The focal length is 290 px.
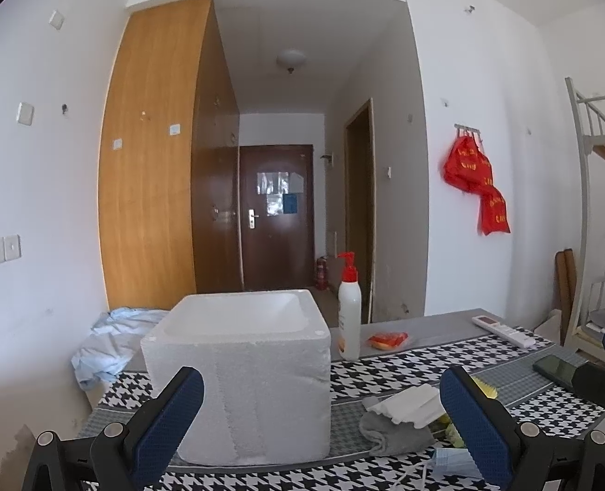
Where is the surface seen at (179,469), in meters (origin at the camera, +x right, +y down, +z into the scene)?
(-0.144, 0.239, 0.221)

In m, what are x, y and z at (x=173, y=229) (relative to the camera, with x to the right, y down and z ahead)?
(-0.648, -0.096, 1.342)

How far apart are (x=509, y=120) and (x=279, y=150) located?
2876 millimetres

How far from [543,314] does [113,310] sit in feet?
9.785

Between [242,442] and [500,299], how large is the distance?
1.887m

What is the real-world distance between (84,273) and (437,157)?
1.900m

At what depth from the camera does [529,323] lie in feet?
5.259

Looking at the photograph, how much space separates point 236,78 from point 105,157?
183.6 cm

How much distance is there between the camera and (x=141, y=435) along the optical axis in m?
0.058

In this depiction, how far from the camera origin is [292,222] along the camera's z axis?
12.631 ft

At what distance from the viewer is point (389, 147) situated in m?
1.862

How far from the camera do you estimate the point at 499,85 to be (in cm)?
139.7

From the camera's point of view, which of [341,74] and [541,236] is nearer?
[541,236]

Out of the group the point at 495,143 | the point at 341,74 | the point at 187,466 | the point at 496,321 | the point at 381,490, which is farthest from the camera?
the point at 341,74

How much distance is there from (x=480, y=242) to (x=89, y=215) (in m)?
2.159

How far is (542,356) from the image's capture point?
0.381 meters

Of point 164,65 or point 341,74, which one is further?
point 341,74

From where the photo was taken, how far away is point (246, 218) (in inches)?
148.05

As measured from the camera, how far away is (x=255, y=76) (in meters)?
2.547

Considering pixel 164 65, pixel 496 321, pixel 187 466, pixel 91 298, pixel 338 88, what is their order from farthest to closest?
pixel 338 88
pixel 164 65
pixel 91 298
pixel 496 321
pixel 187 466

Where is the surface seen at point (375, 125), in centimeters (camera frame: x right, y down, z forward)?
(54.7, -96.0, 205.8)

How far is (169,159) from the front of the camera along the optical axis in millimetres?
1304

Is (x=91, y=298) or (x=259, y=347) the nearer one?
(x=259, y=347)
